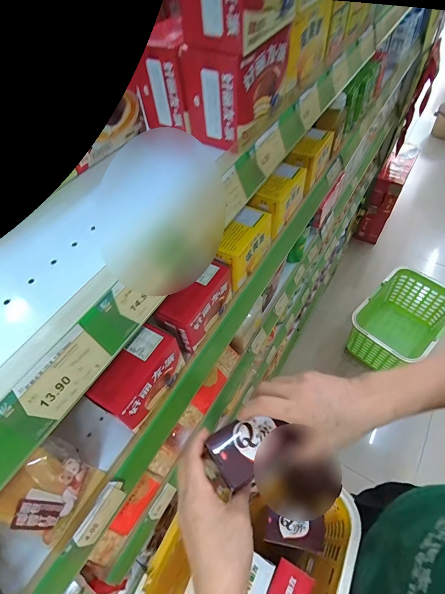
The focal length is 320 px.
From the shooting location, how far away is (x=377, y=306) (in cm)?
154.3

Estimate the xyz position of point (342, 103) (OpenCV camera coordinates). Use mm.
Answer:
(238, -384, 639)

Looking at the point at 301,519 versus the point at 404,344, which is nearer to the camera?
the point at 301,519

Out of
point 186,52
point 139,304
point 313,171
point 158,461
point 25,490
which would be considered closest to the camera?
point 139,304

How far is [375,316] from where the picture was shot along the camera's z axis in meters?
1.595

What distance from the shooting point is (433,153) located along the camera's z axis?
230.4cm

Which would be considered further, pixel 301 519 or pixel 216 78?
pixel 301 519

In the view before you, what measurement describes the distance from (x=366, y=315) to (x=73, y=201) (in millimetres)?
1576

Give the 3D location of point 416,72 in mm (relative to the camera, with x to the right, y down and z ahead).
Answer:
(818, -946, 1356)

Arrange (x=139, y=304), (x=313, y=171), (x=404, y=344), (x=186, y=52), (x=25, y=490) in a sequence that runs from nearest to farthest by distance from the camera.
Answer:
1. (x=139, y=304)
2. (x=186, y=52)
3. (x=25, y=490)
4. (x=313, y=171)
5. (x=404, y=344)

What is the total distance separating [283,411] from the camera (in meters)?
0.331

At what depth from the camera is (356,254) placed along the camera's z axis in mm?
1876

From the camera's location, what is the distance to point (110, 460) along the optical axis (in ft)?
1.299

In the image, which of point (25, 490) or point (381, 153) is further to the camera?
point (381, 153)

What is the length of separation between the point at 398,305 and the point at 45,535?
156.9 cm

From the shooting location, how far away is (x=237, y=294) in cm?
52.3

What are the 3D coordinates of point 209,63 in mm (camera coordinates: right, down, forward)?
(-11, -201, 277)

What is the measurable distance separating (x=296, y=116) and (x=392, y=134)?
141.0 centimetres

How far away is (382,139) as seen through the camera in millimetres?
1397

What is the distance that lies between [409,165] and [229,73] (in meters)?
1.701

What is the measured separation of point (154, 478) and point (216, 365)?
228mm

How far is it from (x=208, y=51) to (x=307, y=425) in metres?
0.358

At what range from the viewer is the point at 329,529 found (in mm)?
636
